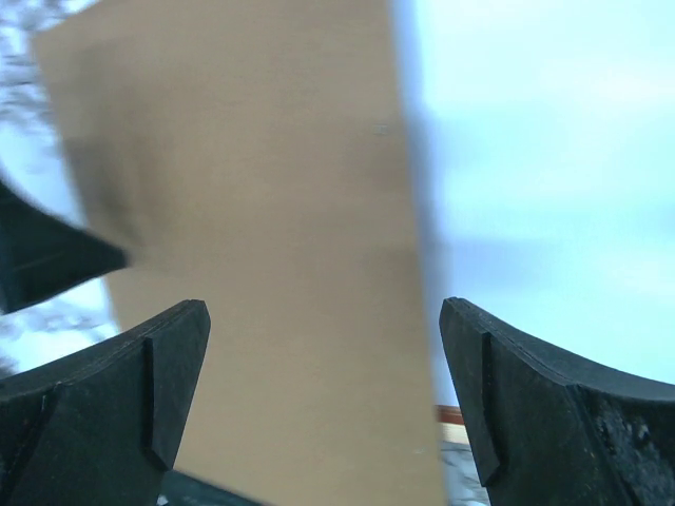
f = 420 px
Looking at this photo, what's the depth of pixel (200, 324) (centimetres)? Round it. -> Estimated at 14 cm.
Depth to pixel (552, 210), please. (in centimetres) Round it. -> Pixel (552, 210) sits about 21 cm away.
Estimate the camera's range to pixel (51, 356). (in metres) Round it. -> The depth is 0.47 m.
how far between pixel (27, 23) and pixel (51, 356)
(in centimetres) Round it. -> Close to 34 cm.
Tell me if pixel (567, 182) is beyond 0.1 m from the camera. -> yes
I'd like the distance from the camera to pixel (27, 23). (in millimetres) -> The camera is 327 mm from pixel (27, 23).
